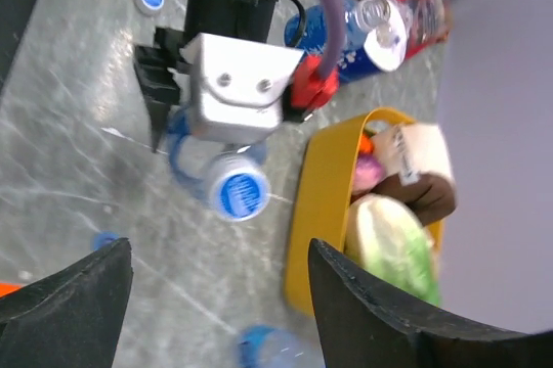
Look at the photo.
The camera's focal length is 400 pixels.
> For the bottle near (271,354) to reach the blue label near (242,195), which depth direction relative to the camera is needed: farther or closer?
closer
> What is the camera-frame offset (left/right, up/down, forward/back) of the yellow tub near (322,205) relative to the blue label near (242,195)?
right: 113 mm, down: 11 mm, forward: 330 mm
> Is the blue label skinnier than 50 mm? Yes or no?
yes
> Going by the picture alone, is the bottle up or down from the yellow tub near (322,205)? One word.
down
